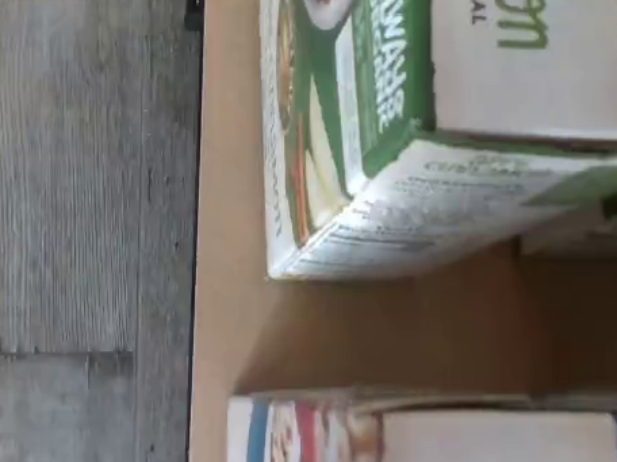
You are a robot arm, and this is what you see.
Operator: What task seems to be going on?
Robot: Possibly picking or arranging packaged boxes
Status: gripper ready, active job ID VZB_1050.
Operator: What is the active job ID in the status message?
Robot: VZB_1050
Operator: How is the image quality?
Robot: The image is somewhat soft and blurry, so the small print is hard to read.
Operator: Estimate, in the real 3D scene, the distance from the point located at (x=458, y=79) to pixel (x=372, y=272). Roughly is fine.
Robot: 18 centimeters.
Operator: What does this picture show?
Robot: It shows a green-and-white printed box and part of another box on a brown cardboard-coloured surface, with grey wood-look flooring on the left.
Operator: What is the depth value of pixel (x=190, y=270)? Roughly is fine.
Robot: 42 centimeters.
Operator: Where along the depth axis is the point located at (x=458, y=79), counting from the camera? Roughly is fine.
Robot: 15 centimeters.
